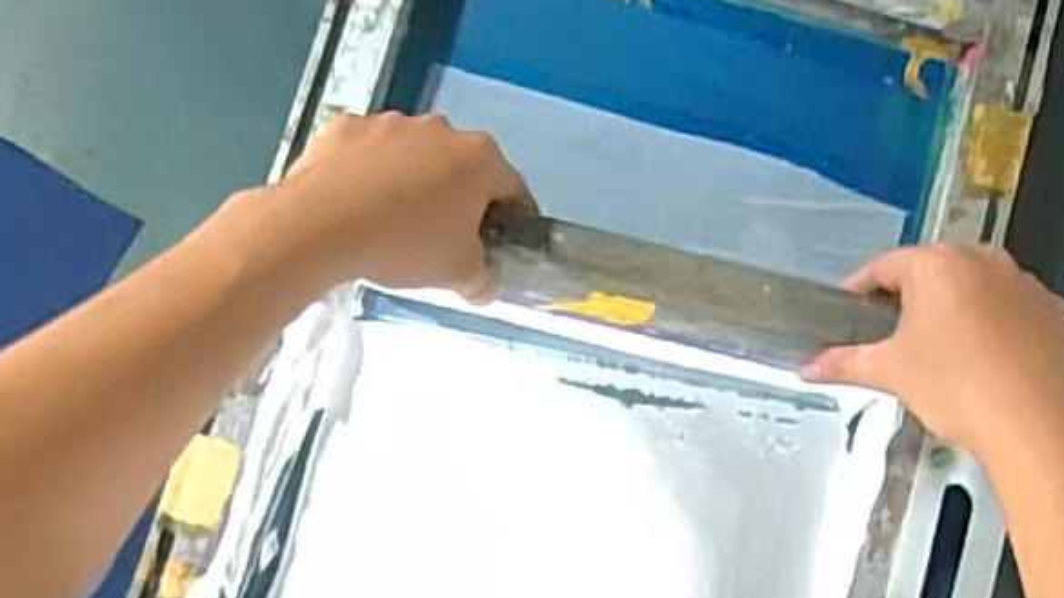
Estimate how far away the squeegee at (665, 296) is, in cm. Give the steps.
Edges: (481, 235), (888, 337)
Physical size: about 20.3 cm
Size in pixels = sqrt((888 - 481)^2 + (337 - 235)^2) = 420 px
Focal length: about 1120 px
Distance from the camera = focal length * physical size / size in pixels = 1120 * 20.3 / 420 = 54.1 cm
